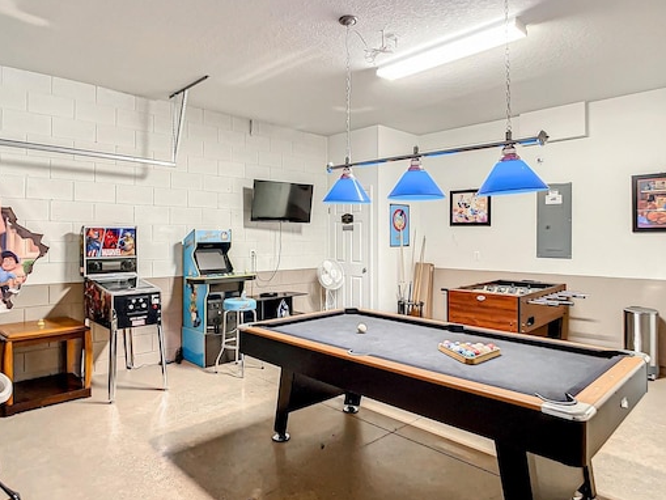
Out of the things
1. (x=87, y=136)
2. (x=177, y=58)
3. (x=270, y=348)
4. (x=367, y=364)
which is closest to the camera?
(x=367, y=364)

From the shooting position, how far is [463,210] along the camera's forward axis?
21.3 feet

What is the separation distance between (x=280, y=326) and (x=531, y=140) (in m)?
2.04

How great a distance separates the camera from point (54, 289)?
14.0 feet

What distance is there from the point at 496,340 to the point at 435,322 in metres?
0.55

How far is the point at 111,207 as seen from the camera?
15.3 feet

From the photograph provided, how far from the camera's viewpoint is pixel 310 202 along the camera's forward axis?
643cm

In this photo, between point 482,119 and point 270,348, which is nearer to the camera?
point 270,348

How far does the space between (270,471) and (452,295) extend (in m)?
2.77

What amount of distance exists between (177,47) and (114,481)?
3.19 metres

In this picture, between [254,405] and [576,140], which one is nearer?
[254,405]

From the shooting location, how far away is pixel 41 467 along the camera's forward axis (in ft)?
9.14

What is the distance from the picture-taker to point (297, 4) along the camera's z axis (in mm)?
2962

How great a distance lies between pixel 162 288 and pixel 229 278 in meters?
0.80

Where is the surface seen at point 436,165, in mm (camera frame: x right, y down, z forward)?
(1525, -1254, 6748)

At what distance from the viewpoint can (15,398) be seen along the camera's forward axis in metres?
3.67

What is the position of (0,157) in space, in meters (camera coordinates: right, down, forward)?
(-3.04, -0.84, 3.97)

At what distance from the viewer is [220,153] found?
5575mm

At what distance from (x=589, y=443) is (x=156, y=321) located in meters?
3.56

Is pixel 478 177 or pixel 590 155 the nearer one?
pixel 590 155

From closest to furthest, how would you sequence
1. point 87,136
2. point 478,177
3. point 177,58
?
1. point 177,58
2. point 87,136
3. point 478,177

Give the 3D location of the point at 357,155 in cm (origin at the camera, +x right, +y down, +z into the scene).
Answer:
(35, -137, 649)

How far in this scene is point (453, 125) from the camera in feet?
20.6
